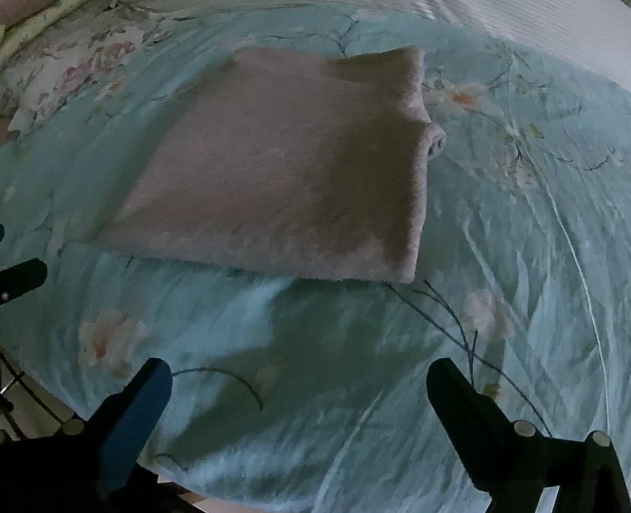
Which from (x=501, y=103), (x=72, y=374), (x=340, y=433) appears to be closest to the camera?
(x=340, y=433)

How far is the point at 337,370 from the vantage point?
150 mm

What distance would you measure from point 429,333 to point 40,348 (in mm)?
287

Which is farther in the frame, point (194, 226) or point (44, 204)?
point (44, 204)

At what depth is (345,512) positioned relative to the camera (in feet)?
0.379

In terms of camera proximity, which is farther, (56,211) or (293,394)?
(56,211)

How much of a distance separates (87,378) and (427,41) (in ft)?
2.081

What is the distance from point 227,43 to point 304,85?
0.332 metres

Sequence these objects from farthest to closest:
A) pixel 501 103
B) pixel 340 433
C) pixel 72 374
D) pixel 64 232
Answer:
pixel 501 103, pixel 64 232, pixel 72 374, pixel 340 433

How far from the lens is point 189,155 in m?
0.236

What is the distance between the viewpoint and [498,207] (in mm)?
195

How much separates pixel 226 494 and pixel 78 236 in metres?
0.249

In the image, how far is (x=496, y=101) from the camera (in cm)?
29.8

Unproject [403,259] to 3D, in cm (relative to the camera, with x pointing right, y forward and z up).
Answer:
(4.3, 15.3, -0.1)

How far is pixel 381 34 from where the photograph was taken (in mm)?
452

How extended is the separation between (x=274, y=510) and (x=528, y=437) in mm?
137

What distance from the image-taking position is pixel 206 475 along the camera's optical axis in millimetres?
141

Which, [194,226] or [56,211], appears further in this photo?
[56,211]

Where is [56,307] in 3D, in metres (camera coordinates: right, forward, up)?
(-0.211, 0.195, -0.039)

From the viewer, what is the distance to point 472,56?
1.250 feet

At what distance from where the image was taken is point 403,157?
7.15 inches

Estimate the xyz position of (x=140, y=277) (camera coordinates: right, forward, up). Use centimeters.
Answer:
(-12.4, 20.3, -1.4)

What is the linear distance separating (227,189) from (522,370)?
8.22 inches
